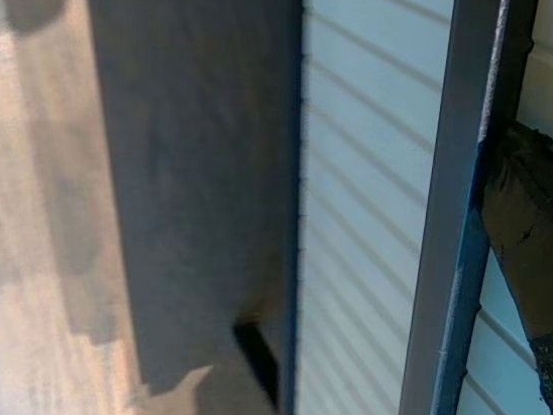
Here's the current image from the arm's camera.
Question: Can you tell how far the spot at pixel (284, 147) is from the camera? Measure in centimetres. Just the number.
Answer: 44.3

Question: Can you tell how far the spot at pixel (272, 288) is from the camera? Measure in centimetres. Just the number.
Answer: 50.8

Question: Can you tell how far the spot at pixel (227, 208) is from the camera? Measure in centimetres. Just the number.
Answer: 45.1

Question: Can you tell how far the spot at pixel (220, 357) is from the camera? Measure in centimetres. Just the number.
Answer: 52.8

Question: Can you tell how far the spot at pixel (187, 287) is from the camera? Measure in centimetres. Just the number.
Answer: 47.4

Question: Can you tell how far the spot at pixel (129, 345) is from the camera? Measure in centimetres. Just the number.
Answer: 48.4

